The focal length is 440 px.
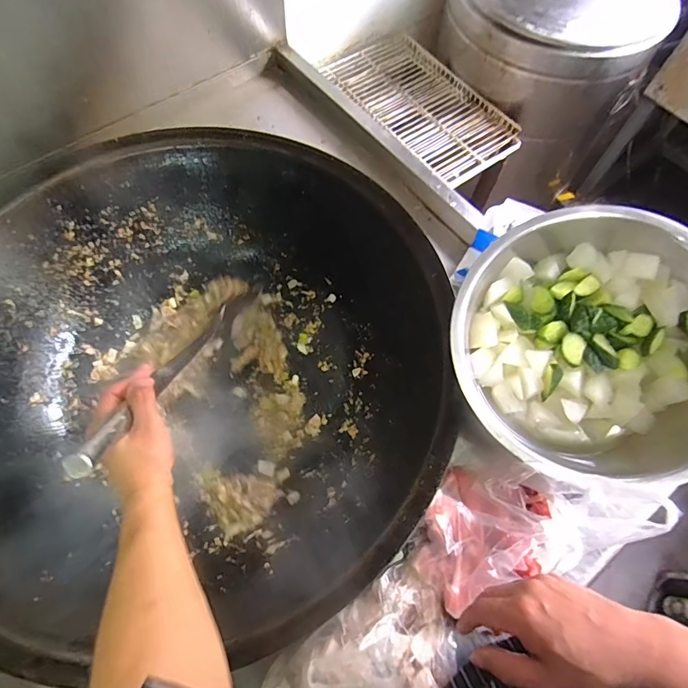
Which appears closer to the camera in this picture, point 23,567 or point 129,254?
point 23,567

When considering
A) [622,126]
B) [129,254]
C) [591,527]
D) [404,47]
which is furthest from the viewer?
[622,126]

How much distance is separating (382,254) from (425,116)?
56.4 centimetres

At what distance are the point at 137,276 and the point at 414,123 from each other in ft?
2.552

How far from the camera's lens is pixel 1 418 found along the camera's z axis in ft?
2.355

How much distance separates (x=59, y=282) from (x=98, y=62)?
48.2 centimetres

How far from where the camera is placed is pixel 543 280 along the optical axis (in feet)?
2.161

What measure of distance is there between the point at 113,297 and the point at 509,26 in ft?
3.468

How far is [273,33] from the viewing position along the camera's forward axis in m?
0.941

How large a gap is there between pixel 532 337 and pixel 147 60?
0.972 meters

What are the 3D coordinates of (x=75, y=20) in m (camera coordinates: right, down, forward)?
(-0.531, -0.639, 0.869)

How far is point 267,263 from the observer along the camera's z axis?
927 millimetres

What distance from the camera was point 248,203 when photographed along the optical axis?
87.5 centimetres

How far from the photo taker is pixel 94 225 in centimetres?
82.5

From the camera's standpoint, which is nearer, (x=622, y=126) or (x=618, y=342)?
(x=618, y=342)

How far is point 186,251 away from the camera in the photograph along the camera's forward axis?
914 millimetres

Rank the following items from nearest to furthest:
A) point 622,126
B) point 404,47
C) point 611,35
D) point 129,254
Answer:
point 129,254
point 611,35
point 404,47
point 622,126

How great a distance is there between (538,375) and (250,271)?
59.9cm

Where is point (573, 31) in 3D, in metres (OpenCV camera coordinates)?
(0.586, -0.797, 1.124)

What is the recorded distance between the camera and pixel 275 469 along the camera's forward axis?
0.807 meters

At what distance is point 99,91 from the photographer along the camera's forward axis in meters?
0.940

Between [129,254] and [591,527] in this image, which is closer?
[591,527]

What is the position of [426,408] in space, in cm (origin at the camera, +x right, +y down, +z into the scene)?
(12.3, 9.7, 66.0)
